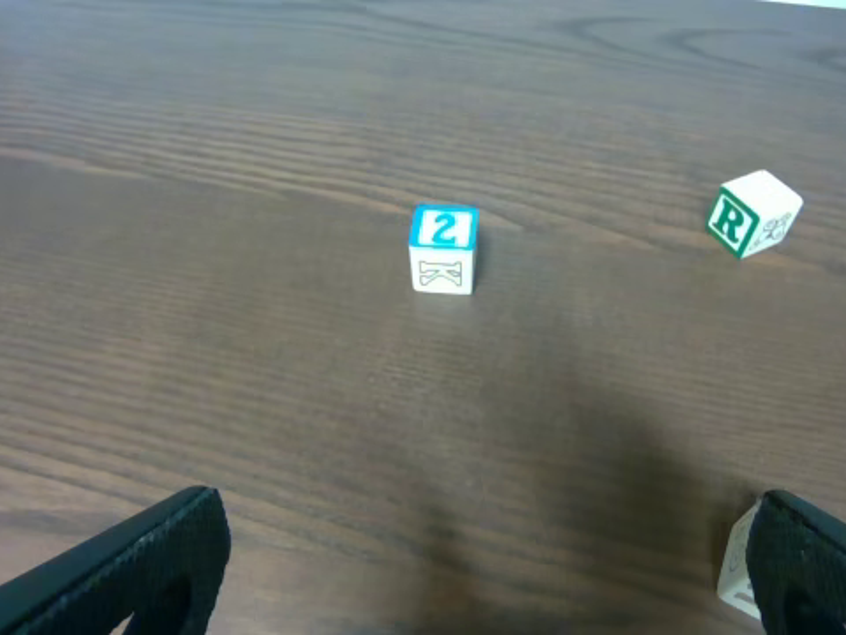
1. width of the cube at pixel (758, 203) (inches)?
1.7 inches
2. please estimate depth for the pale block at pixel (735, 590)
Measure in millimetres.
189 millimetres
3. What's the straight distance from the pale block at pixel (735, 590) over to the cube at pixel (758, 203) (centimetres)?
18.2 centimetres
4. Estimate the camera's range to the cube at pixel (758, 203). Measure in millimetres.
283 millimetres
